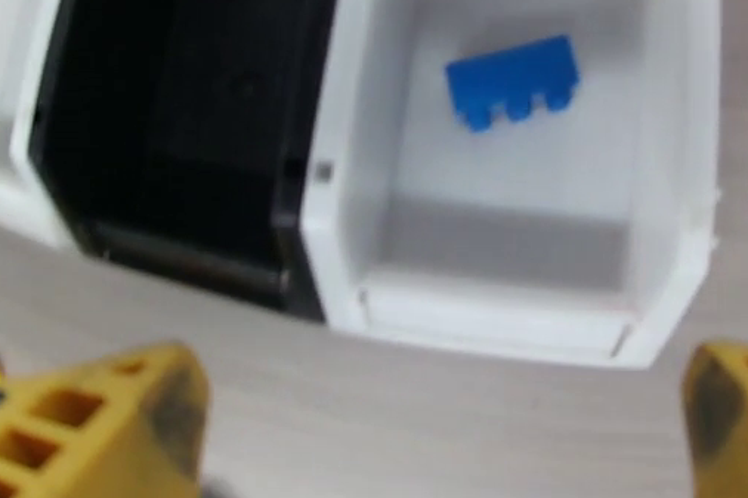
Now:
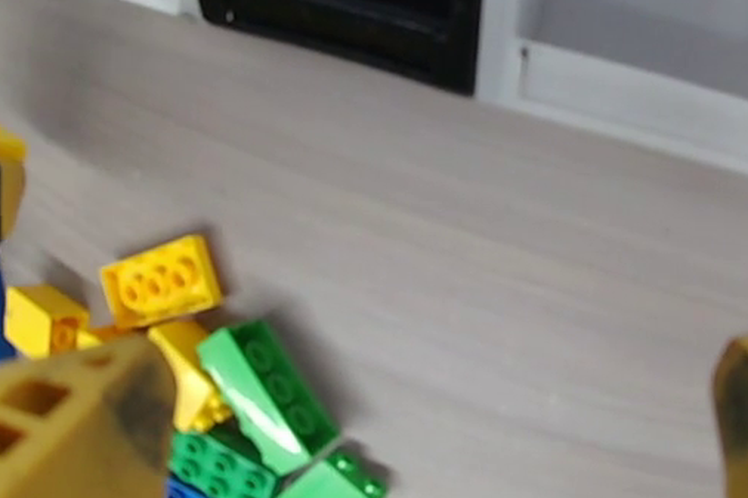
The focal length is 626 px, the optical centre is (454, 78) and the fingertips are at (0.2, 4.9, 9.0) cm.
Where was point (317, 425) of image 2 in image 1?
out of view
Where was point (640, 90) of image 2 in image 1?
[479, 318]
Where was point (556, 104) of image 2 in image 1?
[403, 329]
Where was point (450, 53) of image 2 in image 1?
[295, 297]
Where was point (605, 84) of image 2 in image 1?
[444, 316]
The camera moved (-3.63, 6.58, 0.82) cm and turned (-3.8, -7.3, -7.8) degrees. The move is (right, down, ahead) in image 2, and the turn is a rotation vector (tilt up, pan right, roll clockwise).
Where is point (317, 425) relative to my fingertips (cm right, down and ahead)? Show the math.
In image 1: out of view, so can't triangulate
Depth: about 22.2 cm
Right of the camera: about -5.6 cm
Down from the camera: about 14.4 cm
From the fingertips = (right, down, depth) - fingertips = (-5.6, 14.4, 22.2) - (0.2, 4.9, 9.0) = (-5.8, 9.5, 13.2) cm
If I closed now, would that point be between the fingertips? no
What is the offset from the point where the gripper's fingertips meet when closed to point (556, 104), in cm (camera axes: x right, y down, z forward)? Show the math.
In image 1: (403, 329)
Lens distortion: too large to triangulate
Depth: about 20.5 cm
Right of the camera = (x - centre x) * depth / focal length = (556 - 454) * 20.5 / 626 = 3.3 cm
Down from the camera = (y - centre y) * depth / focal length = (104 - 78) * 20.5 / 626 = 0.9 cm
From the fingertips = (right, down, depth) - fingertips = (3.3, 0.9, 20.5) - (0.2, 4.9, 9.0) = (3.1, -4.0, 11.5) cm
If I closed now, would that point be between the fingertips? no
